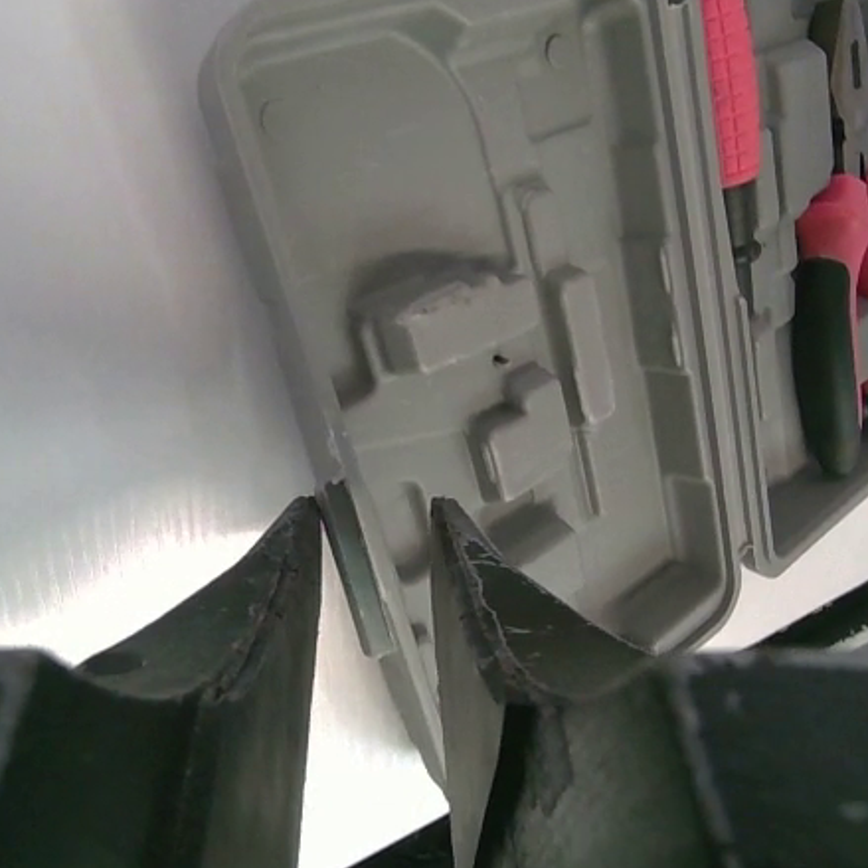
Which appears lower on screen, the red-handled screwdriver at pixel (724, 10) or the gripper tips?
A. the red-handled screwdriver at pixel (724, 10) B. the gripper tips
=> B. the gripper tips
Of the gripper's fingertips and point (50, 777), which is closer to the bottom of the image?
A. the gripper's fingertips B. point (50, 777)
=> B. point (50, 777)
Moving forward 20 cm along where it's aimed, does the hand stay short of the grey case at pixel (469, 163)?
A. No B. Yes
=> A. No
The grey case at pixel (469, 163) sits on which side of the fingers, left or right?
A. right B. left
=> A. right
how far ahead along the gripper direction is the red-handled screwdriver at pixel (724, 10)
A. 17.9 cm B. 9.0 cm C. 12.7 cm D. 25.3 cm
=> C. 12.7 cm
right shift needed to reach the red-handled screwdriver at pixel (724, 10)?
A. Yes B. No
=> A. Yes
